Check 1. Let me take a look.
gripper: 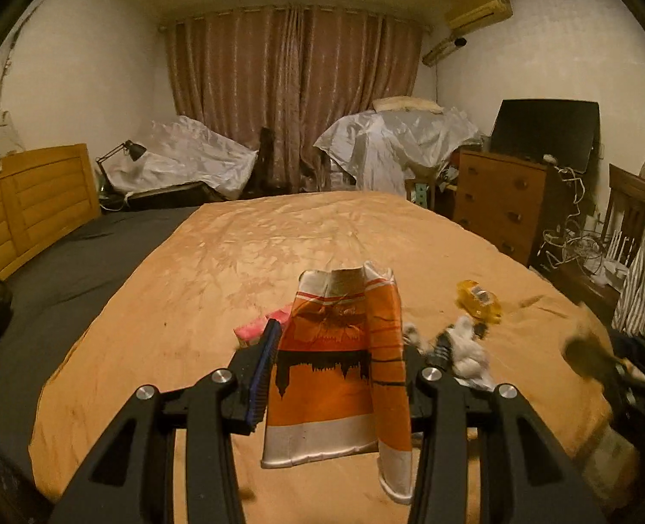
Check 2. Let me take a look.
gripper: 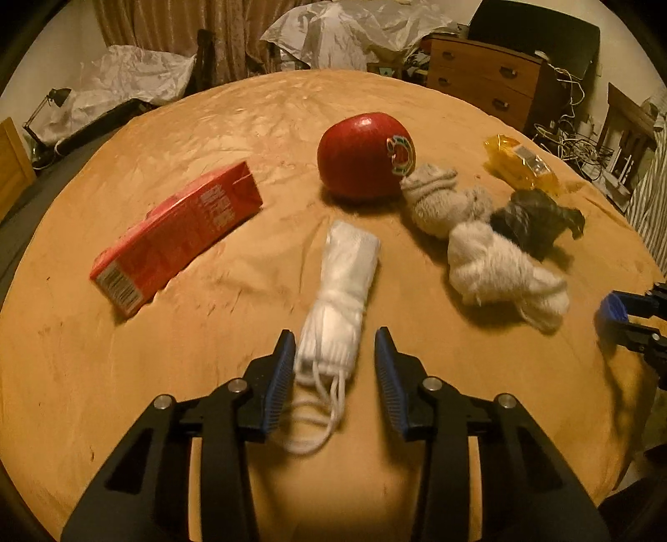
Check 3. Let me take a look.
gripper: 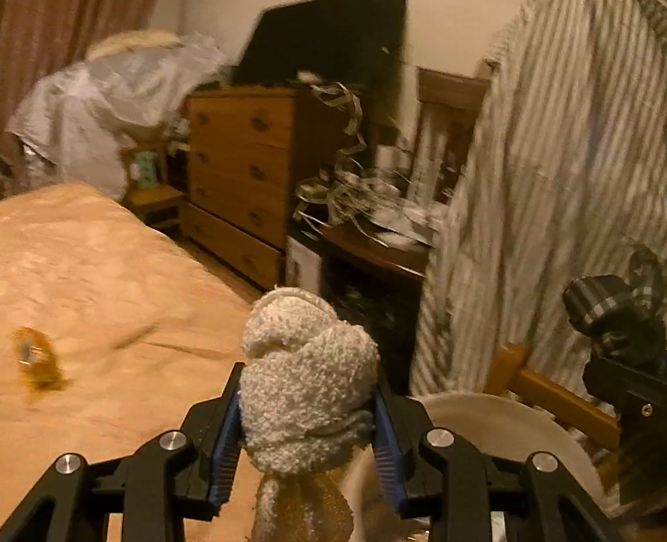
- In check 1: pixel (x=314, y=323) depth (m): 0.103
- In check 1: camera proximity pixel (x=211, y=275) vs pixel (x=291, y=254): pixel (x=211, y=275)
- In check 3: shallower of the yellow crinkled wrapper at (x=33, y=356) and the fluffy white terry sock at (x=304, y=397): fluffy white terry sock
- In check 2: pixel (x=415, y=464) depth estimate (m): 0.090
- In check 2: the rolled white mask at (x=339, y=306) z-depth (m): 0.120
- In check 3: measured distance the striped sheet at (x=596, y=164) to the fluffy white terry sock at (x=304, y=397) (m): 0.728
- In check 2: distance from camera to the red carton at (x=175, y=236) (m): 0.147
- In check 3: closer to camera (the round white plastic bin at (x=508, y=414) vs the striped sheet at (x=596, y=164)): round white plastic bin
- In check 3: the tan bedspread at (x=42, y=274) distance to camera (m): 0.508
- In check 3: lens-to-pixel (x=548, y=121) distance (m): 0.580
